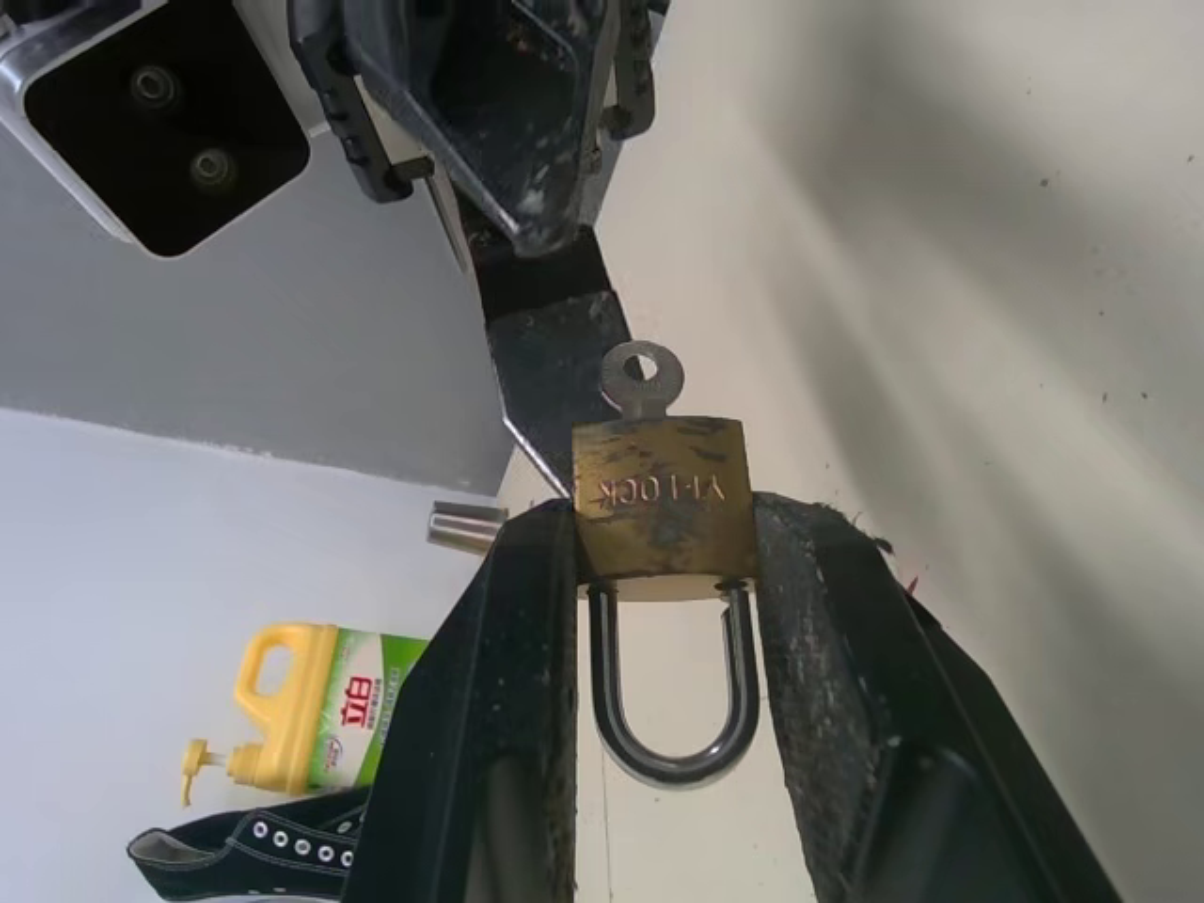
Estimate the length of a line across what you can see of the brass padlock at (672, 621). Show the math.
Physical size ≈ 6.6 cm
Edge pixels: (651, 343), (685, 785)
Size in the image = √((685 - 651)² + (785 - 343)²) = 443 px
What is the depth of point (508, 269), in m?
0.137
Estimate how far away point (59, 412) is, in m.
0.804
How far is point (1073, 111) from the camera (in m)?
0.151
